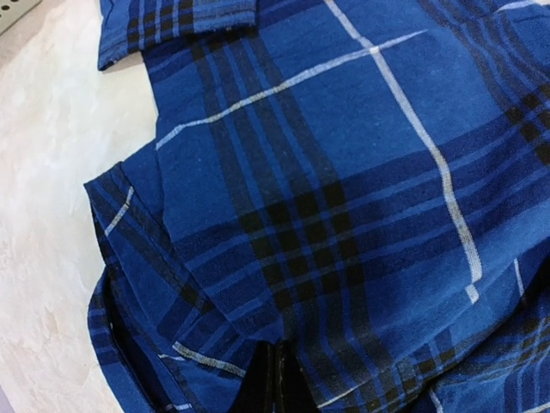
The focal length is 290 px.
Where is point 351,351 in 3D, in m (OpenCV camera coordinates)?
(0.028, 0.054, 0.094)

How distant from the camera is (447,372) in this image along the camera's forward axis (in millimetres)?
99

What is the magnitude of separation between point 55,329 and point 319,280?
0.599 ft

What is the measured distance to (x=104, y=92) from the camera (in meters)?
0.14

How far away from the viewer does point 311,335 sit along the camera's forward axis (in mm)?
99

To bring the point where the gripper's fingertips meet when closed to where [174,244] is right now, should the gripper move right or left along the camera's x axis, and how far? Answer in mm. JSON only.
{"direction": "left", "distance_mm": 38}

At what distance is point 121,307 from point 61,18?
204mm

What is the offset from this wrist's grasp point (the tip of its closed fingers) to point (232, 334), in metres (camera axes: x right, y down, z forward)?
(-0.016, 0.000, 0.014)

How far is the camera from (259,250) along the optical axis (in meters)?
0.10

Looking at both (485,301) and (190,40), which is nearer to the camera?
(485,301)

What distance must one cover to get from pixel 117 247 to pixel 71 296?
7.6 centimetres

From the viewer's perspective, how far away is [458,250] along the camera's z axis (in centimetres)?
9.1

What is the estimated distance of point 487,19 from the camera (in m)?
0.09

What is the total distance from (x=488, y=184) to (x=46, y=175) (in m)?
0.23

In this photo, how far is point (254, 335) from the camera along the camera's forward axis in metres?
0.10

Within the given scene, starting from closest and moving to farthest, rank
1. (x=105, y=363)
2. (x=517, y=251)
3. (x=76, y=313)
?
(x=517, y=251) → (x=105, y=363) → (x=76, y=313)

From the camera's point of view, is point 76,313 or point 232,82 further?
point 76,313

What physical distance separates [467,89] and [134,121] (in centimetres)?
15.3

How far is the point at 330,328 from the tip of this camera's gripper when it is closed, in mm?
22

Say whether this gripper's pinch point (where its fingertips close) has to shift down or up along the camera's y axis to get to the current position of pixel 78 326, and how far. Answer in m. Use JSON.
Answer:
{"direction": "down", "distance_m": 0.026}

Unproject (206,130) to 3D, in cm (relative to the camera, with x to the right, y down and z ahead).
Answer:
(-2.5, -2.7, 10.7)

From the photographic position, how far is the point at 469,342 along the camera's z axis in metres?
0.10

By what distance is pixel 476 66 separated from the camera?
0.09 m

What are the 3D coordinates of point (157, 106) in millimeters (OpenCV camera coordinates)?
(-55, -46, 128)

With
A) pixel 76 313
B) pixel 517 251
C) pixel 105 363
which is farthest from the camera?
pixel 76 313

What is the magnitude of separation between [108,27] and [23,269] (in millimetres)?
173

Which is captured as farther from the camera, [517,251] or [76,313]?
[76,313]
